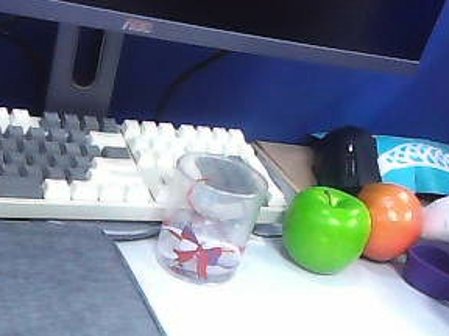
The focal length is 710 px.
Measure the width of the green apple at pixel (326, 224) from the image. Use m. Just the number.
0.076
